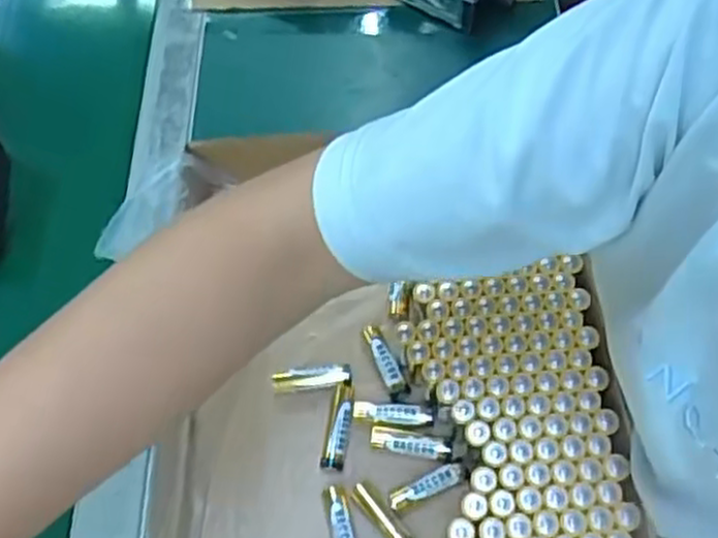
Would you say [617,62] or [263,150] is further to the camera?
[263,150]

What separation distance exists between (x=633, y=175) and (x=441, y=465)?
24.0 cm

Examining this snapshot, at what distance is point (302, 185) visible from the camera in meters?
0.359

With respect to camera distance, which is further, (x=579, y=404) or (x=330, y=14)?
(x=330, y=14)

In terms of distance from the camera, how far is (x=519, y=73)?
11.89 inches

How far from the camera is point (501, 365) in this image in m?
0.449

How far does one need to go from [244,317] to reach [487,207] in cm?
12.4

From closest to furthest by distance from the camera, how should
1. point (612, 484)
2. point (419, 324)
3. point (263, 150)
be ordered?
point (612, 484) < point (419, 324) < point (263, 150)

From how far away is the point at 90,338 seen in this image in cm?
32.7

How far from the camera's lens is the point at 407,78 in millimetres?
616

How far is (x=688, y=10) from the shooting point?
0.254 m

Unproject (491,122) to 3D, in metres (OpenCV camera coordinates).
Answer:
(0.053, -0.059, 0.301)

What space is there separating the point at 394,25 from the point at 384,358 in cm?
30.2

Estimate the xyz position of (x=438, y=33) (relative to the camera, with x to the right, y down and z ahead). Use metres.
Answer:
(0.067, -0.197, 0.626)

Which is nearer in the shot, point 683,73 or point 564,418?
point 683,73

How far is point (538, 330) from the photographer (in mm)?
459

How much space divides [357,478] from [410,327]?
9.5 cm

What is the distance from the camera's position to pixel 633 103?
266mm

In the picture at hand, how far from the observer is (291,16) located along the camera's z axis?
639mm

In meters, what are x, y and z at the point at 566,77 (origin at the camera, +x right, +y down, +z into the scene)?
(0.079, -0.073, 0.283)

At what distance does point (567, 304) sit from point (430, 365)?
0.093 metres

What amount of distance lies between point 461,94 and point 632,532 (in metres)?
0.248

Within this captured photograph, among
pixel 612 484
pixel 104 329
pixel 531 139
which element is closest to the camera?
pixel 531 139
